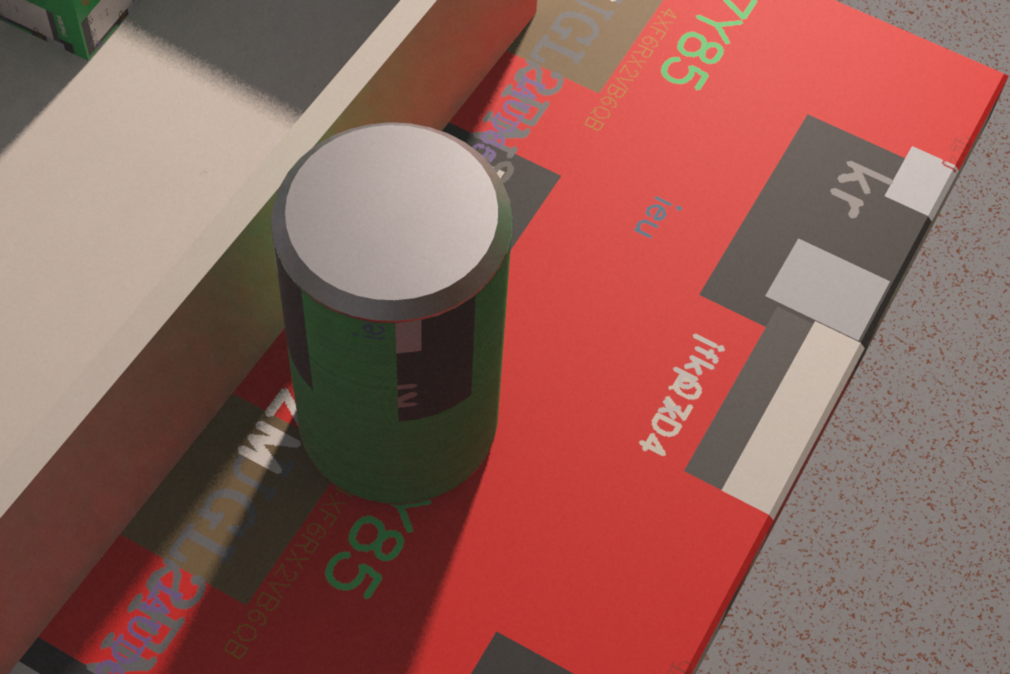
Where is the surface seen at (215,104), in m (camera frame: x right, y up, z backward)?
(-0.106, 0.086, -0.637)

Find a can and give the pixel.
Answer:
(394, 307)

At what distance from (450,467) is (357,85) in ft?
0.41

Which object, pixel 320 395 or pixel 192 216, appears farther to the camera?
pixel 192 216

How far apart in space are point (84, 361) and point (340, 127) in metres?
0.12

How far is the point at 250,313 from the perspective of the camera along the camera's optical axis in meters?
0.56

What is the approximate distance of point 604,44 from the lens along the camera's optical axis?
66.3 cm

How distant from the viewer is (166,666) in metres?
0.53

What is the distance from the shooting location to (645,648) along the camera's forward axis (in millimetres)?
539

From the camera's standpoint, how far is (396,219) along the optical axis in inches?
18.50

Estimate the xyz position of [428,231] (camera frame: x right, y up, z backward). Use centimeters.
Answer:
(-2.1, 2.9, -46.8)

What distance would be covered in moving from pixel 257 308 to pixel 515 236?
0.10m

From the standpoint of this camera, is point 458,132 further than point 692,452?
Yes

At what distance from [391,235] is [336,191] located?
2.1 cm

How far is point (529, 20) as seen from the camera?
0.67 meters

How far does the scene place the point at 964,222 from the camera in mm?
1480

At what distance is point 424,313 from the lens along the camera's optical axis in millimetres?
459

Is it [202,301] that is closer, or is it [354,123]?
[202,301]
